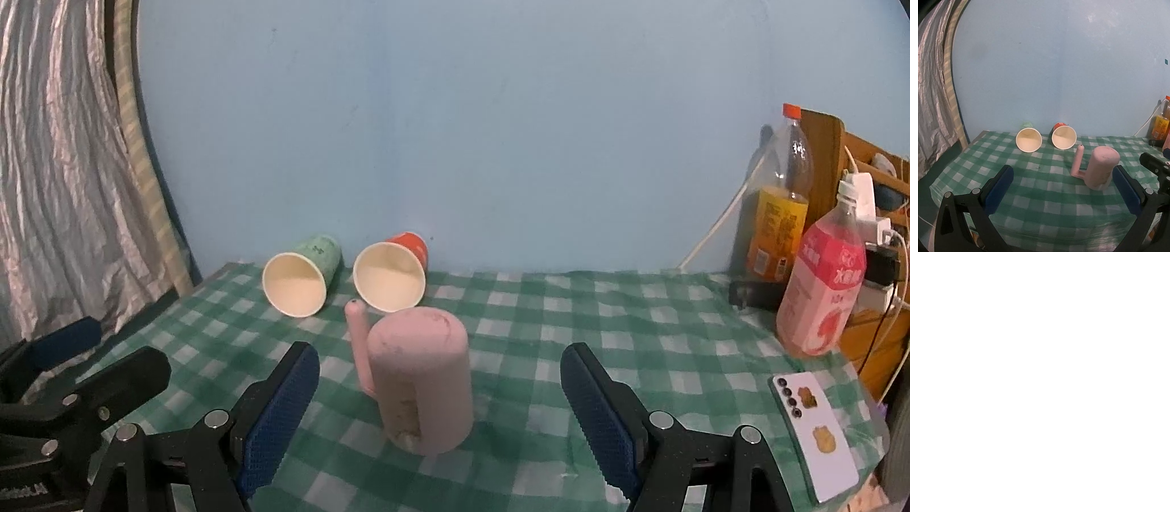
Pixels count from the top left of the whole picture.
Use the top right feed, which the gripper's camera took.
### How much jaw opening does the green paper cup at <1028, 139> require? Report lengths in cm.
about 8.9 centimetres

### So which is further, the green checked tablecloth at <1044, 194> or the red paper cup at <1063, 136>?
the red paper cup

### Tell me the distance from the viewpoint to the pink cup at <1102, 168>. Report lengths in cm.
about 23.9 centimetres

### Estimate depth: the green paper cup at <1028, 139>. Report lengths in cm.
about 41.8 centimetres

